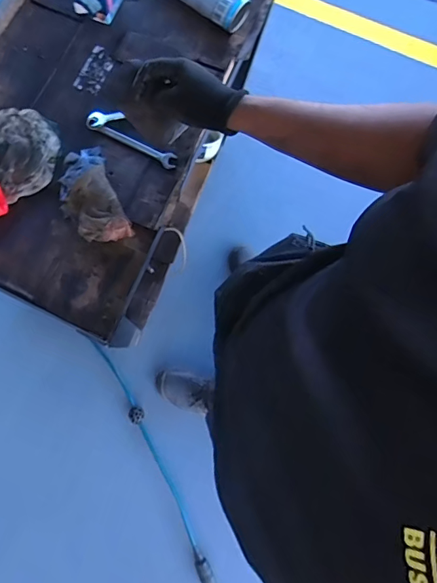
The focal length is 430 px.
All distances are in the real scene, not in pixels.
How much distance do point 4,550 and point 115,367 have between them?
62.5cm

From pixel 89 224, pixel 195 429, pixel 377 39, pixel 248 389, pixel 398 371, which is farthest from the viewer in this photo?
pixel 377 39

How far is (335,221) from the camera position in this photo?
1423 millimetres

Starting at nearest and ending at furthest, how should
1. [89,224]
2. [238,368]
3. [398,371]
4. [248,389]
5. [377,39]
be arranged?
[398,371] < [248,389] < [238,368] < [89,224] < [377,39]

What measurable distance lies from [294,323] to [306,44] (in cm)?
167.2

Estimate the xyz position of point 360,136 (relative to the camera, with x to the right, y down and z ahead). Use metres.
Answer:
(0.151, -0.171, 0.469)

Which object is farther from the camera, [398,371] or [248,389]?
[248,389]

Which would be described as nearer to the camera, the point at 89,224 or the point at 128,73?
the point at 128,73

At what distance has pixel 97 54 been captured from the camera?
2.321 ft

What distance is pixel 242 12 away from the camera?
2.323ft

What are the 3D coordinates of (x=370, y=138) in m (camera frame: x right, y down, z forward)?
(0.160, -0.168, 0.467)

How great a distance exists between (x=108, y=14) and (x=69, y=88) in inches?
6.63

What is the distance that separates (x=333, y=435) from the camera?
1.013ft

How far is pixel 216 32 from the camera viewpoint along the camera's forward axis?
2.429 feet

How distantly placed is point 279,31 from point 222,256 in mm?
985

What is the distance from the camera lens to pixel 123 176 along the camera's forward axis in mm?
688

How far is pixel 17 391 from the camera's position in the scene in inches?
62.01

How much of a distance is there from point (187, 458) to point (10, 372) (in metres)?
0.709

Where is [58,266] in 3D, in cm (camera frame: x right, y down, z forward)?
(-25.3, -4.1, 65.6)

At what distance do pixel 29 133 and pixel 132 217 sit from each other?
0.779 ft

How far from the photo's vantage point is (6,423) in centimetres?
149.3

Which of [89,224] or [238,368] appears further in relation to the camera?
[89,224]

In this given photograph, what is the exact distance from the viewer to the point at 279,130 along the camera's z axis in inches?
19.19
